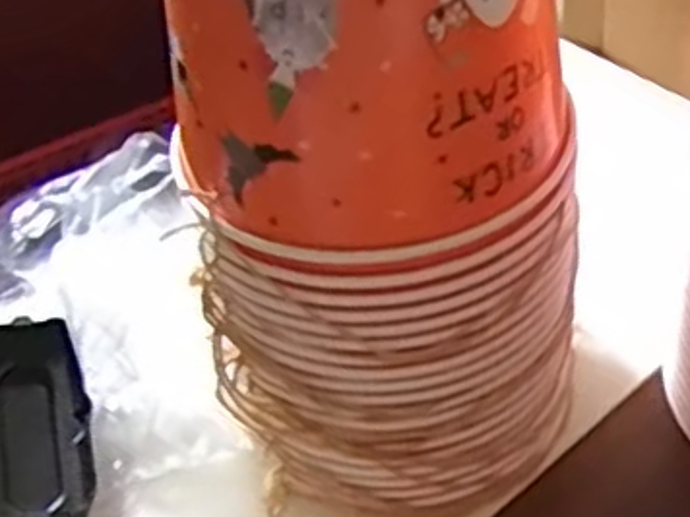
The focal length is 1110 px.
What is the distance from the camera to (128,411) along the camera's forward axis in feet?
1.77

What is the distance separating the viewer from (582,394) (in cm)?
54.7

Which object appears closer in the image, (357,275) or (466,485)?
(357,275)

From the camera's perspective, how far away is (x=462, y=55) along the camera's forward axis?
37.0 cm

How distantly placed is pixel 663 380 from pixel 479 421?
12.7 centimetres

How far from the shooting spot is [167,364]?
546mm

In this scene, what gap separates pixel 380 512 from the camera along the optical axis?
50.7 centimetres

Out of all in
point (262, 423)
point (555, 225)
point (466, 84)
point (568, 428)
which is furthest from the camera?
point (568, 428)

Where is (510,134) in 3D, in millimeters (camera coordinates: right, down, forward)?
(60, -45, 399)

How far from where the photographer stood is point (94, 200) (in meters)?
0.60

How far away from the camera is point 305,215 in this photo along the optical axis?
404 mm

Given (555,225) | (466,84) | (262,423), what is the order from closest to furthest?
(466,84) < (555,225) < (262,423)

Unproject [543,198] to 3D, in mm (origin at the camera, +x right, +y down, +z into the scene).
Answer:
(78, -23, 428)

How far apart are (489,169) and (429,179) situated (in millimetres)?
24

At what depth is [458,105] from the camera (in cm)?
37.9

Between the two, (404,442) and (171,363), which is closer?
(404,442)

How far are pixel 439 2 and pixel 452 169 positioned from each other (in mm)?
64

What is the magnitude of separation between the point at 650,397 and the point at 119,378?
0.26 m

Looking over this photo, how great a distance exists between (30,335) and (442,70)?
0.29 m

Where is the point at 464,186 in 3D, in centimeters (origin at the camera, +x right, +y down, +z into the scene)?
(4.3, -2.6, 40.0)

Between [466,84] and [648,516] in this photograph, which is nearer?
[466,84]

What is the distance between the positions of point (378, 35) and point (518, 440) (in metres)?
0.22

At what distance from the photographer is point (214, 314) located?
45.8cm
